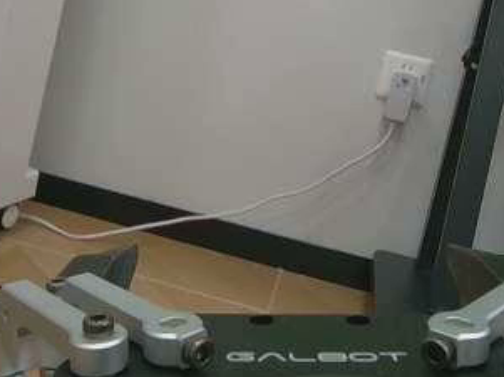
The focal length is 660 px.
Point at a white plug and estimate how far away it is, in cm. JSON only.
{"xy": [406, 81], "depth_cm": 114.7}
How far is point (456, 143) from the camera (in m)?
1.044
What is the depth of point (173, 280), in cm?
102.0
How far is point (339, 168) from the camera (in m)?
1.198
